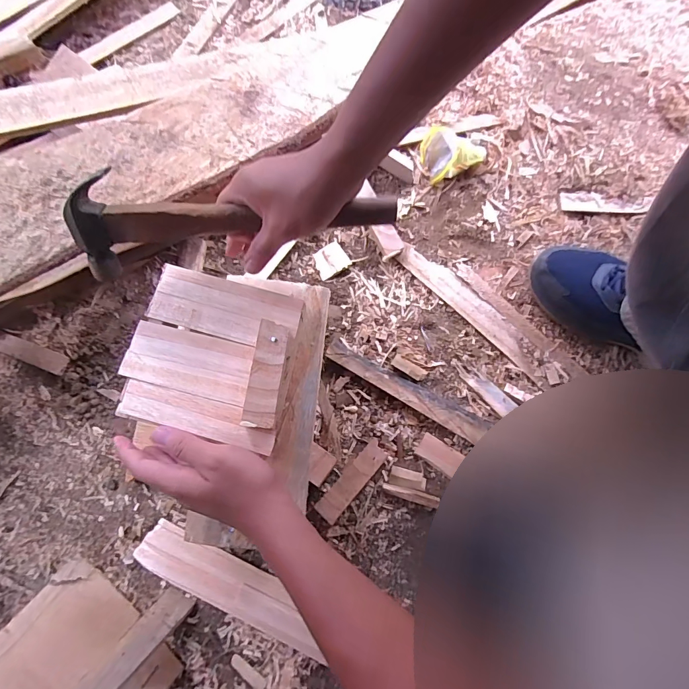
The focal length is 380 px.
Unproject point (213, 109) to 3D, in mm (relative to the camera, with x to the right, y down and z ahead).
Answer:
(-172, -309, 505)

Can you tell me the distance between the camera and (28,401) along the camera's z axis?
0.510 metres

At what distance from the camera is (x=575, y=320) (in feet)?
1.686

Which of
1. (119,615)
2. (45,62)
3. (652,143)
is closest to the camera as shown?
(119,615)

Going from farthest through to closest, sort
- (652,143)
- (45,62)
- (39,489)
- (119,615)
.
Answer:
(652,143) > (45,62) > (39,489) > (119,615)

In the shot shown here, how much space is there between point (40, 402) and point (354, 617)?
1.601 feet

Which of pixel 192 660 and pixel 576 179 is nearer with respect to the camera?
pixel 192 660

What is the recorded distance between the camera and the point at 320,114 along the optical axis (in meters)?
0.551

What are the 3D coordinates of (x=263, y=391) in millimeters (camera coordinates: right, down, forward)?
(-74, 43, 351)

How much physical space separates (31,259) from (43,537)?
0.343 metres

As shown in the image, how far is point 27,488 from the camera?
19.41 inches

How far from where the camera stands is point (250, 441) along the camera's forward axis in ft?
1.165

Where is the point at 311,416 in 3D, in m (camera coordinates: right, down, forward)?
(-0.034, 0.076, 0.405)

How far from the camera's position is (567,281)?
50.0 centimetres

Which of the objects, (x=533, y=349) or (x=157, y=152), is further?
(x=533, y=349)

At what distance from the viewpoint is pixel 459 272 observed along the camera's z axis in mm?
549

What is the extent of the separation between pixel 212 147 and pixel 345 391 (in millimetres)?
366

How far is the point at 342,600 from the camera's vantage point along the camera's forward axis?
0.271 meters

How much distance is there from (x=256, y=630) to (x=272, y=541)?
0.262 meters

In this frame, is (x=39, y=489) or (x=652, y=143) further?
(x=652, y=143)

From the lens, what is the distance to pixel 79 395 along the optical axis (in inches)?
20.05

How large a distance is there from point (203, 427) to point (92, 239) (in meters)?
0.188

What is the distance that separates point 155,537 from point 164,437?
239 mm
